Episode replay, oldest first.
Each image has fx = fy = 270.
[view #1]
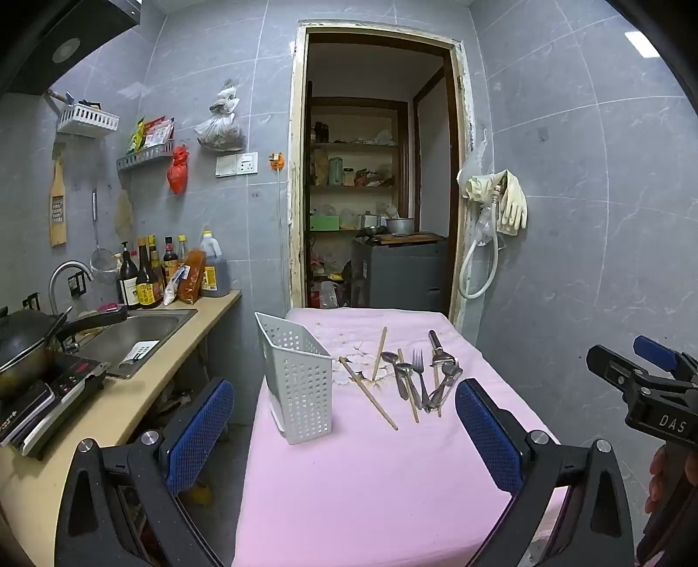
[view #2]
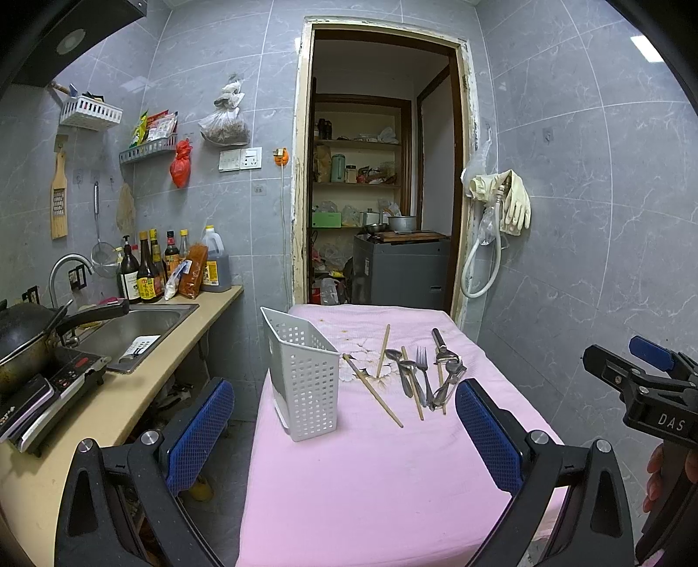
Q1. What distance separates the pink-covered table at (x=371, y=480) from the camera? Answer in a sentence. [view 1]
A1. The distance between the lens and the pink-covered table at (x=371, y=480) is 291 mm.

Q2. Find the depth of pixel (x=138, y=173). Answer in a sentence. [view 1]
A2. The camera is separated from pixel (x=138, y=173) by 817 mm.

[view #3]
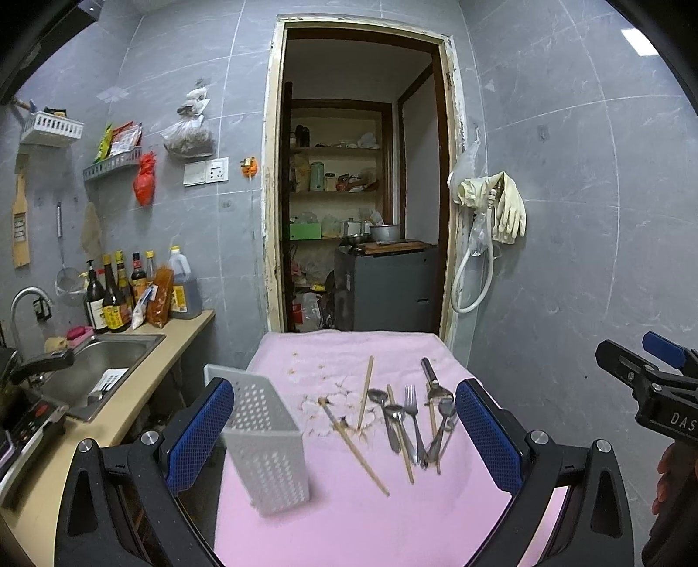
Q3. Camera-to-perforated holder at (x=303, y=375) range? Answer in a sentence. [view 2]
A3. The camera depth at the perforated holder at (x=303, y=375) is 312 mm.

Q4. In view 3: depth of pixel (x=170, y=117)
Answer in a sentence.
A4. The z-distance from the camera to pixel (x=170, y=117) is 664 mm.

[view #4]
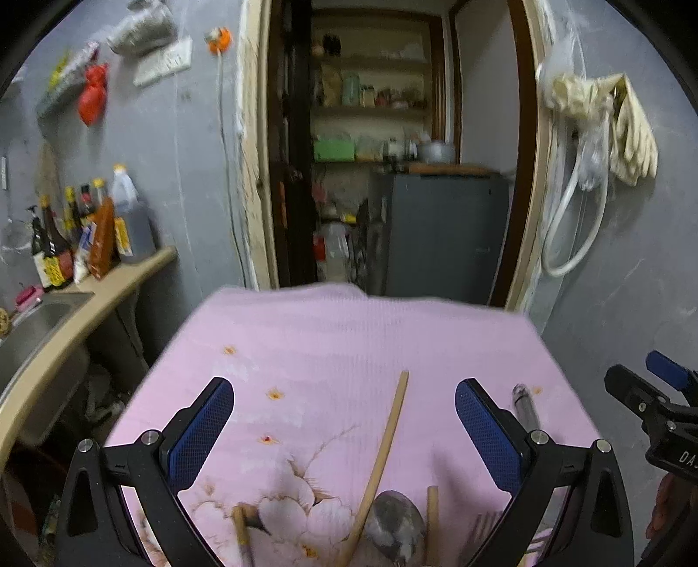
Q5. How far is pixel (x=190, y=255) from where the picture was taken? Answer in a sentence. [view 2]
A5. Relative to the camera, pixel (x=190, y=255) sits at a depth of 881 mm.

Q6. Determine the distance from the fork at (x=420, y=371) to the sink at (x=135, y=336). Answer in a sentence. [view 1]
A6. The segment joining the fork at (x=420, y=371) and the sink at (x=135, y=336) has a length of 956 mm.

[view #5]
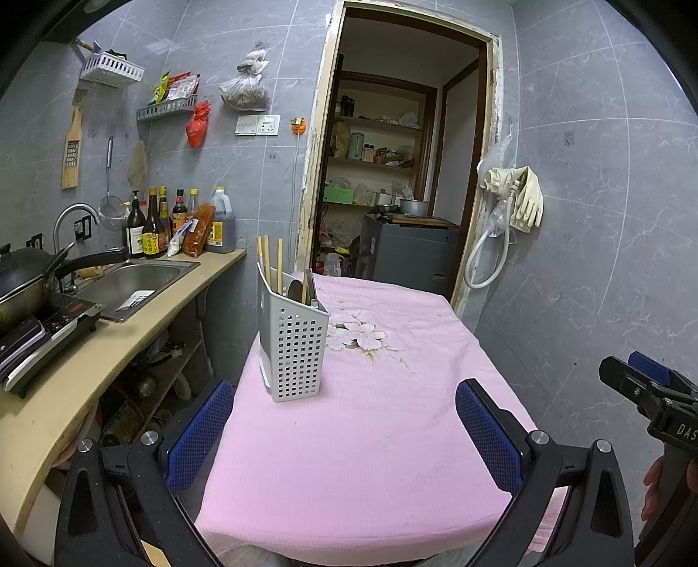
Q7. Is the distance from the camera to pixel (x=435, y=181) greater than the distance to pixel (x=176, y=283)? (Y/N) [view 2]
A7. Y

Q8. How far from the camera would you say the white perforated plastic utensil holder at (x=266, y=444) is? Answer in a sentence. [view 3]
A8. The z-distance from the camera to the white perforated plastic utensil holder at (x=266, y=444) is 211 mm.

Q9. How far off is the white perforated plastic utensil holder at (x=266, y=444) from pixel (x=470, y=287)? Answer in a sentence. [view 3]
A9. The distance of pixel (x=470, y=287) from the white perforated plastic utensil holder at (x=266, y=444) is about 1027 mm.

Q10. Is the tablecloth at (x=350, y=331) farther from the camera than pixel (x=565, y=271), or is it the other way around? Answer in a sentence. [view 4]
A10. Between pixel (x=565, y=271) and the tablecloth at (x=350, y=331), the one that lies farther from the camera is pixel (x=565, y=271).

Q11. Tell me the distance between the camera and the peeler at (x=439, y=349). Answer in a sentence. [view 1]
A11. The peeler at (x=439, y=349) sits 600 mm from the camera.

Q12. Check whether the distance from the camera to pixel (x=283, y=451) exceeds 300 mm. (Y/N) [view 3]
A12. N

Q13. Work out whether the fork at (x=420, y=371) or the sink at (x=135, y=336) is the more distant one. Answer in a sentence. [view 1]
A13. Of the fork at (x=420, y=371) and the sink at (x=135, y=336), the one sitting further away is the sink.

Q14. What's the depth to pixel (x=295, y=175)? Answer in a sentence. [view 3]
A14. Pixel (x=295, y=175) appears at a camera distance of 1983 mm.

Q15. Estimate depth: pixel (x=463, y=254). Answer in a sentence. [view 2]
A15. Along the camera's viewing axis, pixel (x=463, y=254) is 1096 mm out.

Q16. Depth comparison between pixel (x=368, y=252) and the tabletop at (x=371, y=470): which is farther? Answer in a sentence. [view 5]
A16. Measured from the camera, the farther of pixel (x=368, y=252) and the tabletop at (x=371, y=470) is pixel (x=368, y=252).

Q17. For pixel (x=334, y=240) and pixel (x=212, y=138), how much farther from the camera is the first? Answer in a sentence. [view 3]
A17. The depth offset of pixel (x=334, y=240) relative to pixel (x=212, y=138) is 1509 mm.

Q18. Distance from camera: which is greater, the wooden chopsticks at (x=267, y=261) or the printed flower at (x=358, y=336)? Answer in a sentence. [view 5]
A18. For the wooden chopsticks at (x=267, y=261) versus the printed flower at (x=358, y=336), the deeper object is the printed flower.

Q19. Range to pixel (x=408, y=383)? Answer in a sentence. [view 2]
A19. From the lens, pixel (x=408, y=383) is about 486 mm away.

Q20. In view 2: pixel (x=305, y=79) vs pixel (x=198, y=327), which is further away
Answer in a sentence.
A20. Seen from the camera, of pixel (x=305, y=79) and pixel (x=198, y=327) the further one is pixel (x=305, y=79).

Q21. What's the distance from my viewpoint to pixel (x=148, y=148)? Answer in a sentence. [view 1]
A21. Pixel (x=148, y=148) sits 699 mm from the camera.

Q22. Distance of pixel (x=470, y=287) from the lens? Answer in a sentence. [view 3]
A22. The depth of pixel (x=470, y=287) is 1028 mm.

